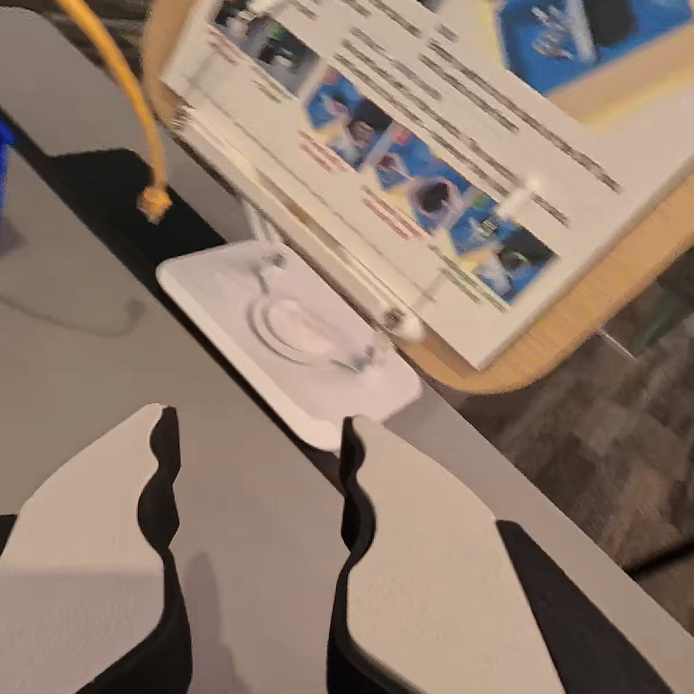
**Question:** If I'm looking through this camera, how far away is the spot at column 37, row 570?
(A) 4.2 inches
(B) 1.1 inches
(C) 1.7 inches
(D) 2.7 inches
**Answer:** D

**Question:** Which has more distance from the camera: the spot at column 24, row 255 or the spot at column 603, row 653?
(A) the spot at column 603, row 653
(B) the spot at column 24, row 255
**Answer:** B

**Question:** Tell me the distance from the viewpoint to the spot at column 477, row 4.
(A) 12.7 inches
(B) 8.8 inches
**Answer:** A

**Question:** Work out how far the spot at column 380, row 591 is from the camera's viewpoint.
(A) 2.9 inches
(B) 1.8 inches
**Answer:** A

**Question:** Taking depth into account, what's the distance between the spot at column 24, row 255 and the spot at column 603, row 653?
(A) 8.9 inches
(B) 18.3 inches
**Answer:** B

